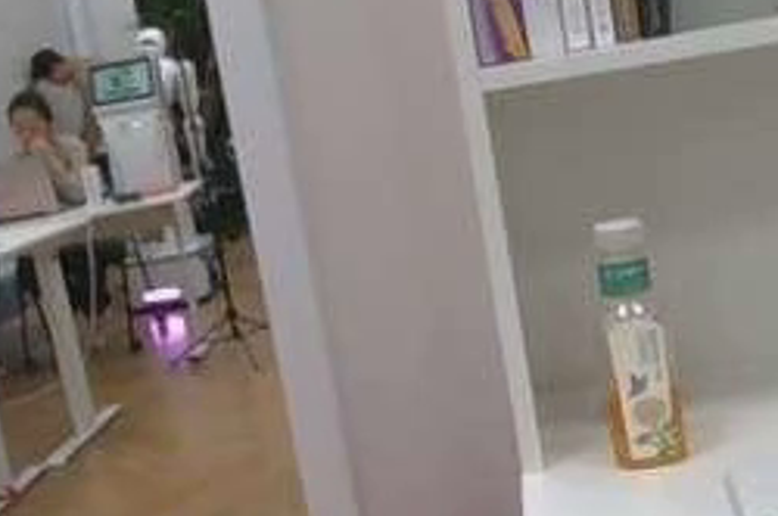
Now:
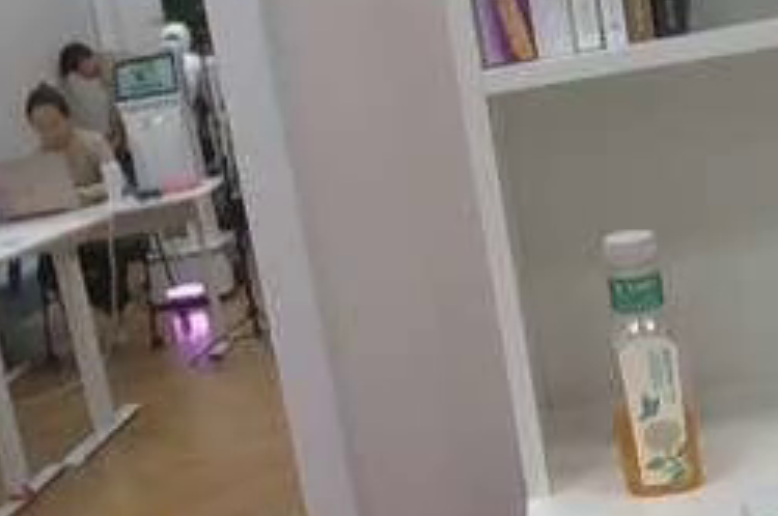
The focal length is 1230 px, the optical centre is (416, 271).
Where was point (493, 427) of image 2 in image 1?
[485, 411]
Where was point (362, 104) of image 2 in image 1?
[360, 102]
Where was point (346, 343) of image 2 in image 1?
[345, 331]
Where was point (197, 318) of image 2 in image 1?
[174, 322]
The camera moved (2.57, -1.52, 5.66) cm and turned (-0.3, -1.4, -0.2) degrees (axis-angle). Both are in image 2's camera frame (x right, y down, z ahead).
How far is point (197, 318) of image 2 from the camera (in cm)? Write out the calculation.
Match in image 1: (174, 322)
Lens distortion: small
Without the rotation = (174, 322) rotated by (0.3, 1.4, 0.2) degrees = (205, 315)
Parallax in x = 205 - 197 = 8 px, too small to triangulate
Depth ≈ 538.4 cm
